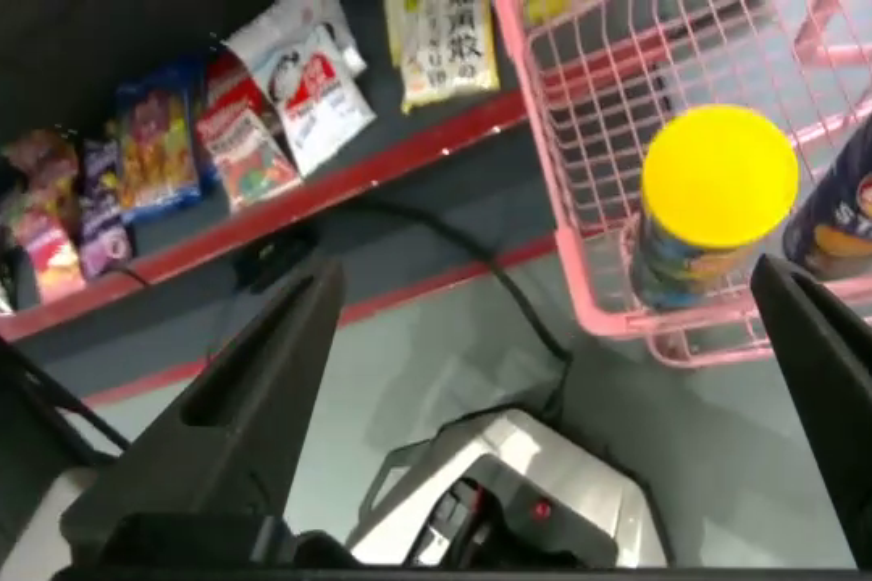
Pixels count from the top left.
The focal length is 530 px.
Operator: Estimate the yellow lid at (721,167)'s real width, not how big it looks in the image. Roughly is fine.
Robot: Close to 7 centimeters.
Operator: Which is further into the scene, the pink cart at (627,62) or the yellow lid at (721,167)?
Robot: Probably the pink cart.
